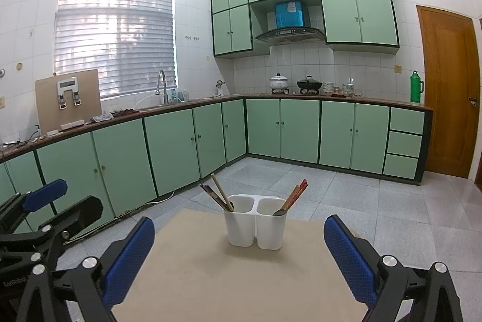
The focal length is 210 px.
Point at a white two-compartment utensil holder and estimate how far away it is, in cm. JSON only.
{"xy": [253, 219], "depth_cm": 48.1}
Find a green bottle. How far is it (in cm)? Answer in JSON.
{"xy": [415, 95], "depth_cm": 152.0}
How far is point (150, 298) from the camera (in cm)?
36.0
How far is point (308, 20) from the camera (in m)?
2.190
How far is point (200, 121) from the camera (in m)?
1.992
